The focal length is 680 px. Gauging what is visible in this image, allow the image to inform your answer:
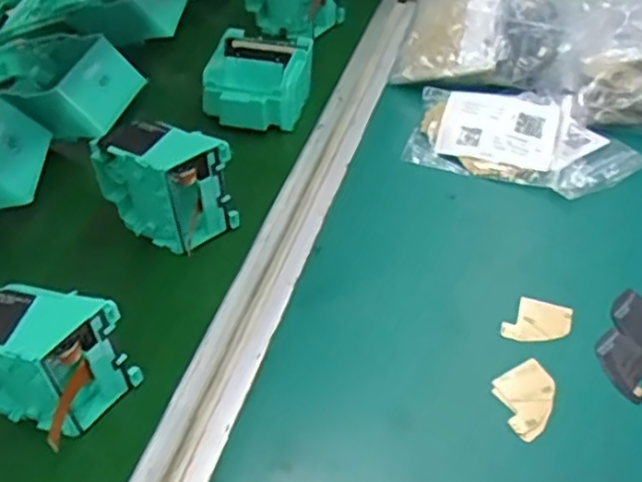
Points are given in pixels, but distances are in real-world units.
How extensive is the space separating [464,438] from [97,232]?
27.1cm

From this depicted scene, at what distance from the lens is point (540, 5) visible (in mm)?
544

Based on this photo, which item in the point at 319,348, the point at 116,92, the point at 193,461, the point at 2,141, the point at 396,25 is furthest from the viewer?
the point at 396,25

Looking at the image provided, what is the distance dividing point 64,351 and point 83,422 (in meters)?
0.06

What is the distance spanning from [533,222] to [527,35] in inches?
6.14

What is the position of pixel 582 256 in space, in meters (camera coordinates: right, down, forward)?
(0.167, 0.010, 0.431)

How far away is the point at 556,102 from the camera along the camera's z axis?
489 millimetres

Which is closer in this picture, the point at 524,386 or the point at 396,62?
the point at 524,386

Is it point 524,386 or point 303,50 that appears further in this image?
point 303,50

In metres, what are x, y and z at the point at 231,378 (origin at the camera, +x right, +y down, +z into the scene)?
(-0.048, 0.074, 0.367)

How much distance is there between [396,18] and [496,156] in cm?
20.6

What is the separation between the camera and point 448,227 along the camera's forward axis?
1.453ft

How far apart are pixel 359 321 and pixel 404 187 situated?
0.12 meters

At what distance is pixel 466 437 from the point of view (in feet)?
1.12

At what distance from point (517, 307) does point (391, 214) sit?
10.3cm

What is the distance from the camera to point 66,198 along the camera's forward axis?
0.47 m

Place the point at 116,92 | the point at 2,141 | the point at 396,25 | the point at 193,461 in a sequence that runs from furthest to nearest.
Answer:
the point at 396,25 > the point at 116,92 > the point at 2,141 > the point at 193,461

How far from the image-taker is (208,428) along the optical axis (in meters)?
0.35

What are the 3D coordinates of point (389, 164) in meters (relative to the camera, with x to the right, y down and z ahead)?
(0.049, -0.055, 0.486)

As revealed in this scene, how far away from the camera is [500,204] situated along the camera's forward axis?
1.498 feet

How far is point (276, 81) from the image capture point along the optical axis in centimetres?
51.3

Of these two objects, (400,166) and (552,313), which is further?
(400,166)

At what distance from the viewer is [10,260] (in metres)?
0.44
